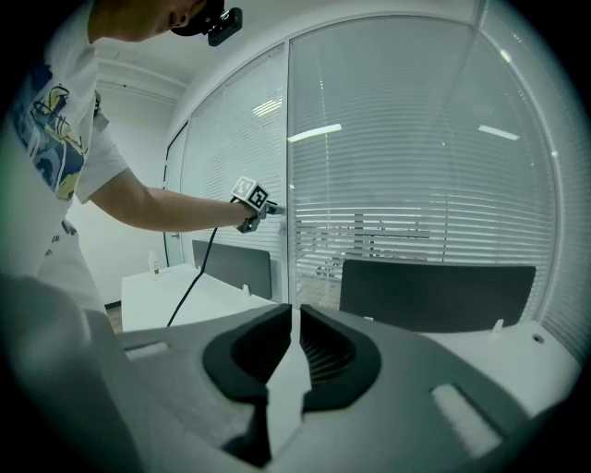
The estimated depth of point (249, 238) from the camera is 66.4 cm.
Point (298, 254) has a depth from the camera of 55.0 cm.
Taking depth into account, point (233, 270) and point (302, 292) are 39.9 cm apart.
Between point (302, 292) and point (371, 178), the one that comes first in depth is point (371, 178).
